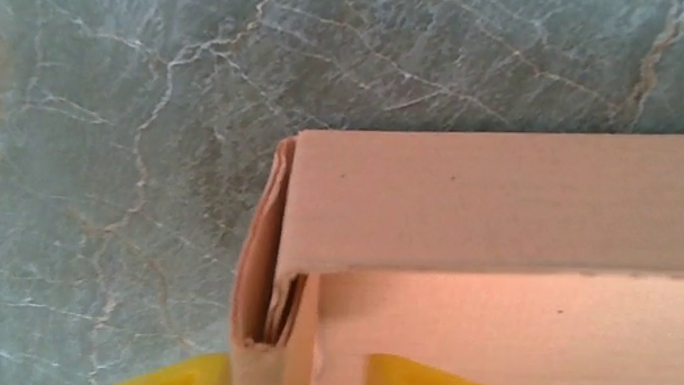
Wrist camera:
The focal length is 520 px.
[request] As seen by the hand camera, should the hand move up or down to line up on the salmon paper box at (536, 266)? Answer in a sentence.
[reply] I'd say up.
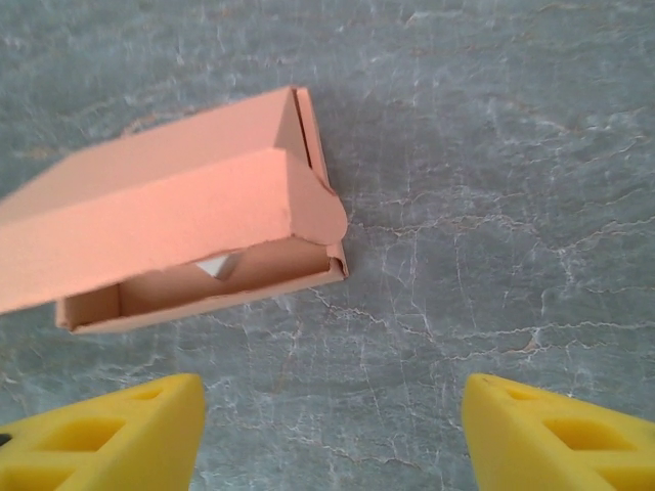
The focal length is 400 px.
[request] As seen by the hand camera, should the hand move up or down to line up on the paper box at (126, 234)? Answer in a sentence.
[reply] I'd say up.
